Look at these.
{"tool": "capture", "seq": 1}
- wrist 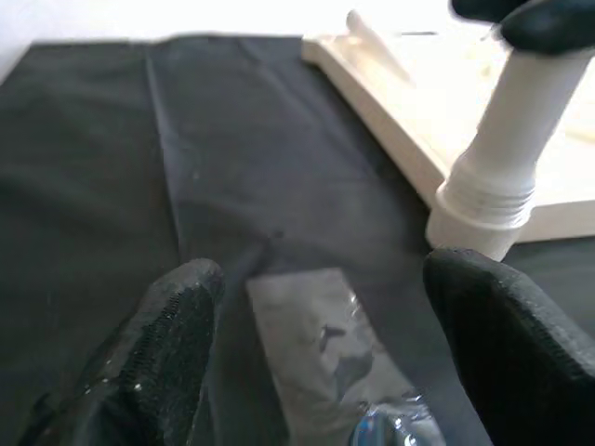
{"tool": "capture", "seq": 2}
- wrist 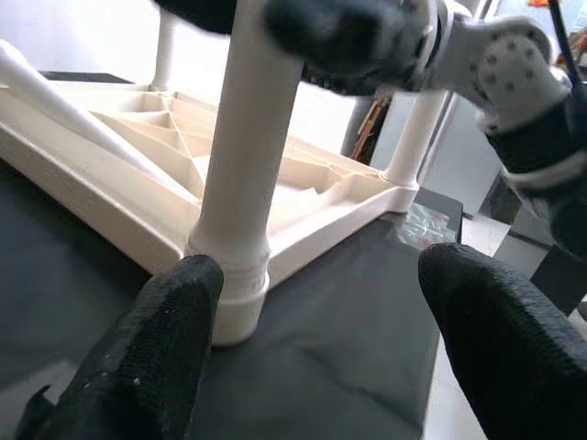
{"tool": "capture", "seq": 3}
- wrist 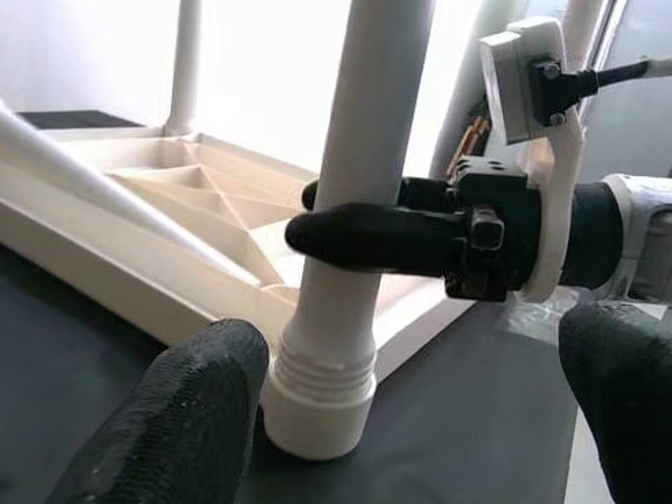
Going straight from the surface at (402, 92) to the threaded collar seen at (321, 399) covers 14.3 cm.
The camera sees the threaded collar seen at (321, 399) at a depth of 26.3 cm.
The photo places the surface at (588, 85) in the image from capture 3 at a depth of 20.6 cm.
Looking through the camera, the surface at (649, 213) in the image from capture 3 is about 23.3 cm away.
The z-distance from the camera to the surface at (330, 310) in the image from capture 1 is 25.1 cm.
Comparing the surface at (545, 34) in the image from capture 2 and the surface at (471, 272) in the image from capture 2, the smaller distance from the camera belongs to the surface at (471, 272) in the image from capture 2.
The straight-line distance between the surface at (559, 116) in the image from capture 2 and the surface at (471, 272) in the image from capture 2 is 21.6 cm.
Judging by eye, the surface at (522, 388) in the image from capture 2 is 6.2 cm from the camera.
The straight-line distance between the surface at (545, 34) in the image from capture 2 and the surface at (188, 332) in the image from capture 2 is 26.6 cm.
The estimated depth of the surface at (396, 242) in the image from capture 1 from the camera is 30.2 cm.
